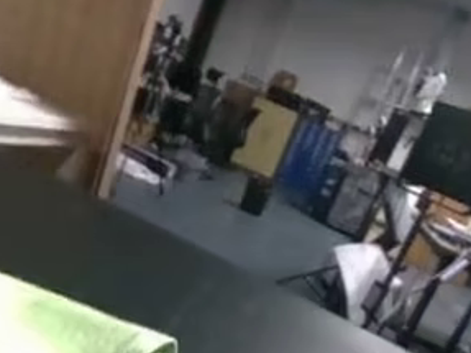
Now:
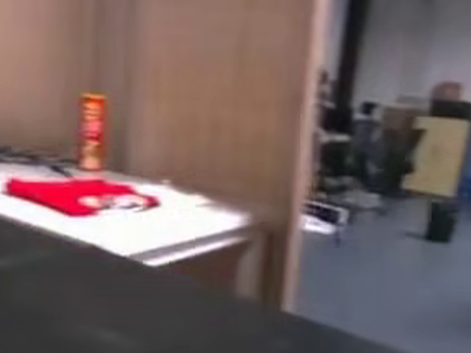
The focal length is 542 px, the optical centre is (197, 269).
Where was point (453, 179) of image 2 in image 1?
[274, 163]
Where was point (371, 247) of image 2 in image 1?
[190, 204]
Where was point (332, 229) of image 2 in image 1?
[158, 180]
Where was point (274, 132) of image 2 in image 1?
[116, 53]
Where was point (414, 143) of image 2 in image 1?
[249, 121]
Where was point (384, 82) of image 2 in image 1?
[235, 58]
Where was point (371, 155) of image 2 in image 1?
[208, 120]
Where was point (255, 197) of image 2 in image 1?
[85, 112]
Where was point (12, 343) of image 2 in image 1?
out of view
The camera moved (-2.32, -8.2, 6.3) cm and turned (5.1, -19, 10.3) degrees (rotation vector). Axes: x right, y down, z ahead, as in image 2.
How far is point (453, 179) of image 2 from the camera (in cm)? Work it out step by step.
Same point in image 1: (274, 163)
Lens distortion: small
With the camera's turn undone = (274, 163) rotated by (-5.1, 19, -10.3) degrees = (452, 174)
Parallax in y = 174 − 179 = -5 px, too small to triangulate
Estimated depth ≈ 748.2 cm
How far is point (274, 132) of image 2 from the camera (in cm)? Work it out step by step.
Same point in image 1: (116, 53)
Lens distortion: small
With the camera's turn undone = (116, 53) rotated by (-5.1, 19, -10.3) degrees = (264, 109)
Parallax in y = 109 − 132 = -23 px
Pixels from centre = 109 − 269 = -160 px
Depth = (focal length × move down − pixels from centre × move ahead) ÷ parallax = (542 × (-8.2) − (-160) × 6.3) ÷ (-23) = (-4444.4 − (-1008)) ÷ (-23) = -3436.4 ÷ (-23) = 149.4 cm
